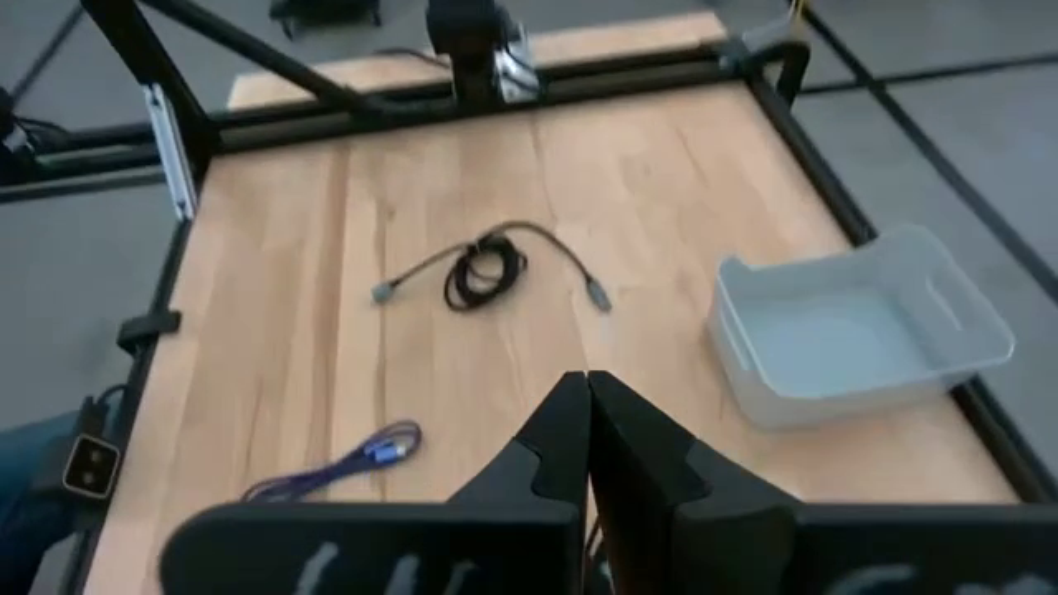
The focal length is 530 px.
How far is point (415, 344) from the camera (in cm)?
50.8
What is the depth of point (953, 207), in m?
1.591
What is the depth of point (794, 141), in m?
0.620
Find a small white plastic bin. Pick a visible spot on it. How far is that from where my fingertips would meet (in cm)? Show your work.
Where the fingertips would meet: at (583, 390), depth ≈ 10.9 cm
Small white plastic bin: at (850, 331), depth ≈ 48.0 cm
Ahead = object depth − fingertip depth = 48.0 − 10.9 = 37.1 cm
Right of the fingertips ≈ 28.0 cm
Down from the fingertips ≈ 1.0 cm
Distance = √(ahead² + right² + down²) = √(37.1² + 28.0² + 1.0²) = 46.5 cm
